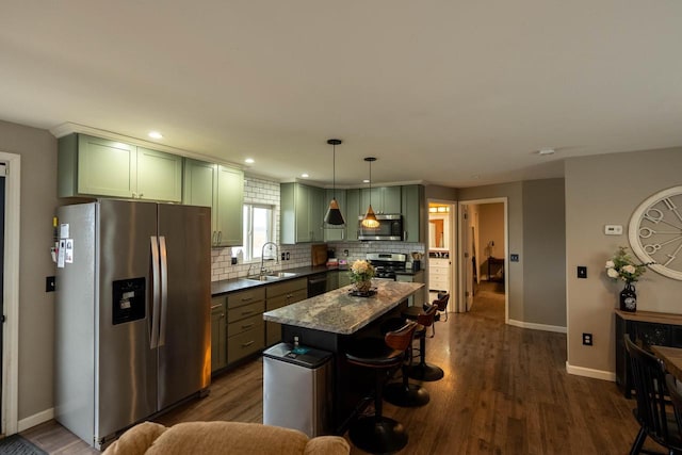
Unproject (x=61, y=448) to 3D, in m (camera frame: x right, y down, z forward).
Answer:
(-2.01, 1.59, 2.29)

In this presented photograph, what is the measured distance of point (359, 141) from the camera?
2932mm

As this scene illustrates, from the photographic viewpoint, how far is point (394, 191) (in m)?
5.34

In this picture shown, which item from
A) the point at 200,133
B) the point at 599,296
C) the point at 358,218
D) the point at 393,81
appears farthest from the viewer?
the point at 358,218

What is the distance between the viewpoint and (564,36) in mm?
1370

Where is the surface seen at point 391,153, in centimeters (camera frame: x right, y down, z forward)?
(54, -79, 342)

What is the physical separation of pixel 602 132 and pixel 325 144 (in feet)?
7.78

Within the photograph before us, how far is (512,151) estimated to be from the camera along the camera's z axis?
3.33m

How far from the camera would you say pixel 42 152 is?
257cm

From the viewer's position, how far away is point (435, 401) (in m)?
2.91

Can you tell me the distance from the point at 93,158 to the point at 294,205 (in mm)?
2758

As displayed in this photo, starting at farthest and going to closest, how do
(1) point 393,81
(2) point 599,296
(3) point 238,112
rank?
(2) point 599,296, (3) point 238,112, (1) point 393,81

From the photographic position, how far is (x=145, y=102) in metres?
2.07

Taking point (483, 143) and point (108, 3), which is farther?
point (483, 143)

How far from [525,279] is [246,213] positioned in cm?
450

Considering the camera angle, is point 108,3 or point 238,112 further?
point 238,112

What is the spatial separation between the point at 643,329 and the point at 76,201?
5.22 metres

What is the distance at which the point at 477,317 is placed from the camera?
5.73 m

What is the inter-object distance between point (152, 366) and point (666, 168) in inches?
199

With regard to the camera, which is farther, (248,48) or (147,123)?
(147,123)

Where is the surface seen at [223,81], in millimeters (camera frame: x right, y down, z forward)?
(-657, -814, 1777)

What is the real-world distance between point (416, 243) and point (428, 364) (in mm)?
2227

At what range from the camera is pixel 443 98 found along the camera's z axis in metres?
2.01
